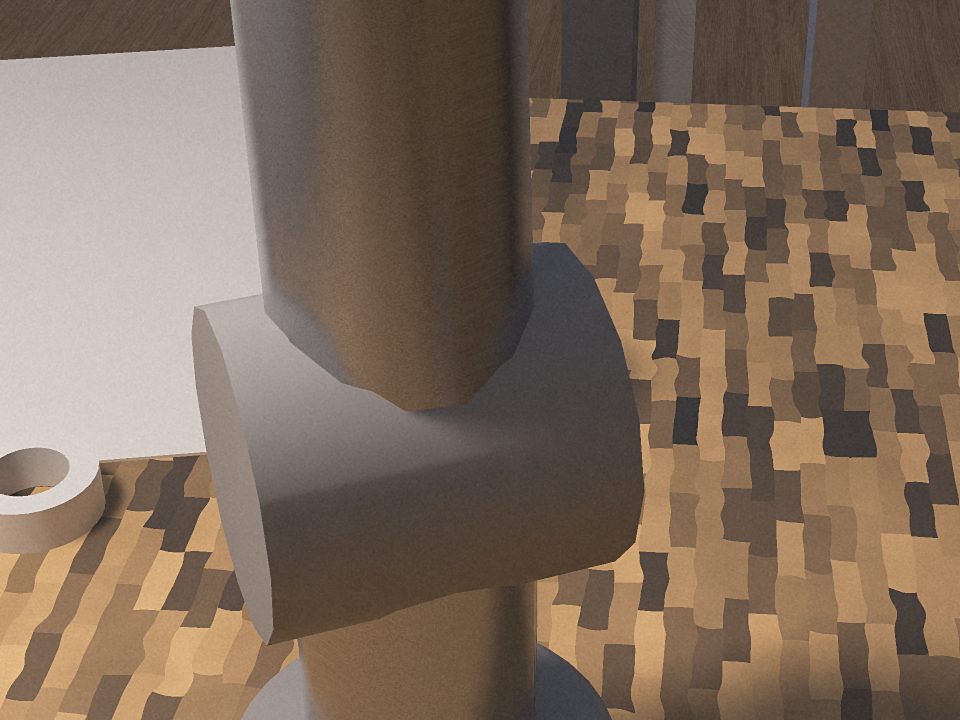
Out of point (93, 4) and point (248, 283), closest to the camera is point (248, 283).
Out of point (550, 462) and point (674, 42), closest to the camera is point (550, 462).
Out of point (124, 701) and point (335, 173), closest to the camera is point (335, 173).
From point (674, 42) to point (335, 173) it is 2253 mm.
